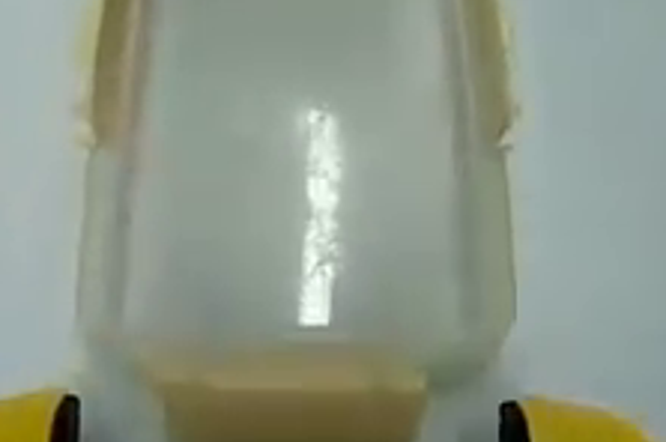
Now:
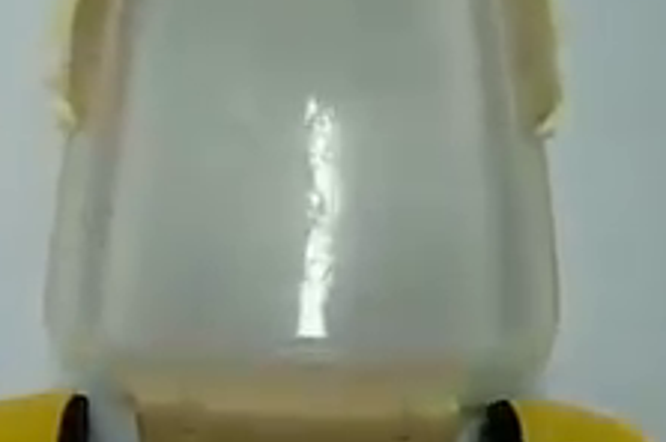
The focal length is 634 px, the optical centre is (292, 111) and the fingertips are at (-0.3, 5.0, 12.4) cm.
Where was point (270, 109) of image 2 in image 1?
[272, 122]
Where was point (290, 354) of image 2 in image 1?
[288, 339]
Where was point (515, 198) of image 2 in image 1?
[478, 205]
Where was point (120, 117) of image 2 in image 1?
[137, 133]
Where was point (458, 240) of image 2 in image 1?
[431, 240]
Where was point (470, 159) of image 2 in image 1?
[444, 167]
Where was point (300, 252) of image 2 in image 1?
[297, 251]
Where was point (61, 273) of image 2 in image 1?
[88, 271]
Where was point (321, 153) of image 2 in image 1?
[314, 163]
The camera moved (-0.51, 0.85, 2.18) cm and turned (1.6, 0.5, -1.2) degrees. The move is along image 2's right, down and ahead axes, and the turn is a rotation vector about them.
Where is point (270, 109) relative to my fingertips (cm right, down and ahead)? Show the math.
In image 1: (272, 122)
Lens distortion: small
Corrected for the turn = (272, 122) rotated by (-1.6, -0.5, 1.2) degrees = (266, 139)
Parallax in y = 139 - 109 = 30 px
Pixels from centre = 139 - 111 = 28 px
Depth = (focal length * move down - pixels from centre * move ahead) / parallax = (634 * 0.85 - 28 * 2.18) / 30 = (538.9 - 61.04) / 30 = 477.86 / 30 = 15.9 cm
Right of the camera = (x - centre x) * depth / focal length = (270 - 292) * 15.9 / 634 = -0.6 cm
Down from the camera = (y - centre y) * depth / focal length = (109 - 111) * 15.9 / 634 = -0.1 cm
From the fingertips = (right, down, depth) - fingertips = (-0.6, -0.1, 15.9) - (-0.3, 5.0, 12.4) = (-0.3, -5.1, 3.5) cm
Is that point where the fingertips would close? no
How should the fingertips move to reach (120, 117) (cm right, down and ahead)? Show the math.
In image 1: (137, 133)
Lens distortion: small
Corrected for the turn = (137, 133) rotated by (-1.6, -0.5, 1.2) degrees = (130, 147)
Parallax in y = 147 - 117 = 30 px
Pixels from centre = 147 - 111 = 36 px
Depth = (focal length * move down - pixels from centre * move ahead) / parallax = (634 * 0.85 - 36 * 2.18) / 30 = (538.9 - 78.48) / 30 = 460.42 / 30 = 15.3 cm
Right of the camera ~ -4.3 cm
Down from the camera ~ 0.2 cm
From the fingertips = (right, down, depth) - fingertips = (-4.3, 0.2, 15.3) - (-0.3, 5.0, 12.4) = (-4.0, -4.8, 2.9) cm
Is that point where the fingertips would close? no
